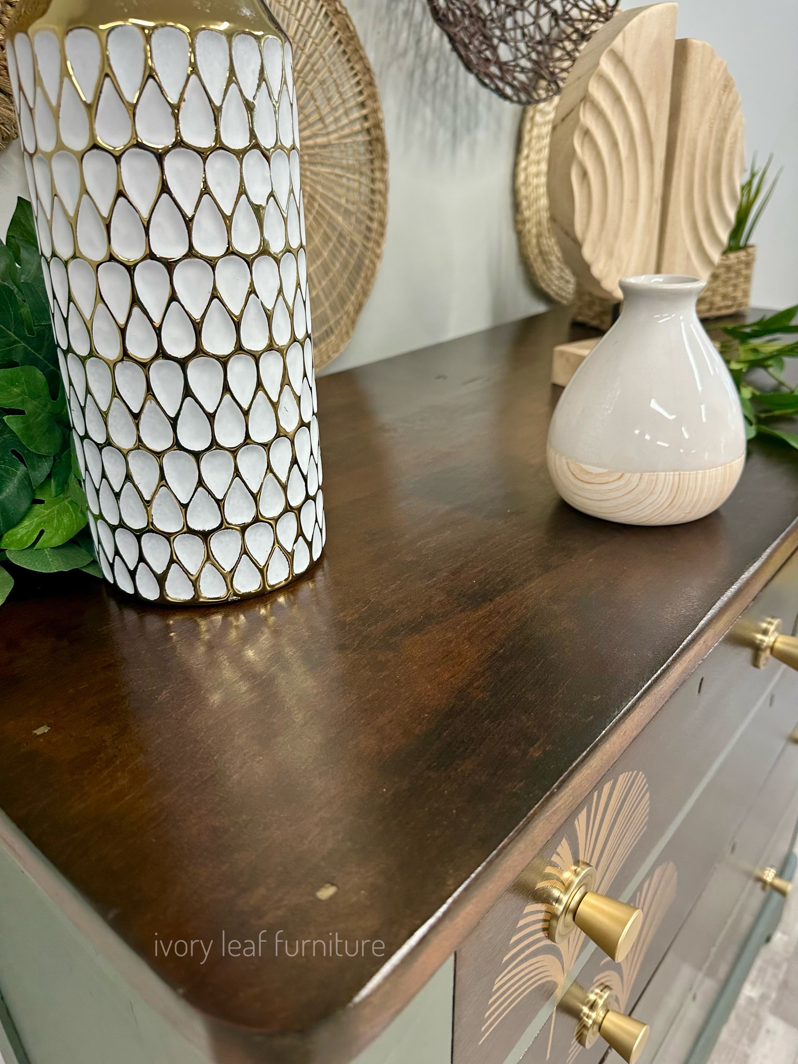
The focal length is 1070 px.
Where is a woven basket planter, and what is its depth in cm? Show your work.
Position in the image: (708, 305)
Endpoints: (571, 316), (750, 280)
Span in pixels = sqrt((750 - 571)^2 + (316 - 280)^2) = 183 px
Actual span ≈ 17.1 cm
Distance = focal length * actual span / span in pixels = 1070 * 17.1 / 183 = 100.0 cm
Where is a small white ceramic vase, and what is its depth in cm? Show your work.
Position in the image: (649, 415)
Endpoints: (632, 523), (670, 277)
Span in pixels = sqrt((670 - 632)^2 + (523 - 277)^2) = 249 px
Actual span ≈ 13.9 cm
Distance = focal length * actual span / span in pixels = 1070 * 13.9 / 249 = 59.7 cm
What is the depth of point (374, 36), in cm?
81.6
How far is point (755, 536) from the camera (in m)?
0.604
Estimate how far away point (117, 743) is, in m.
0.482
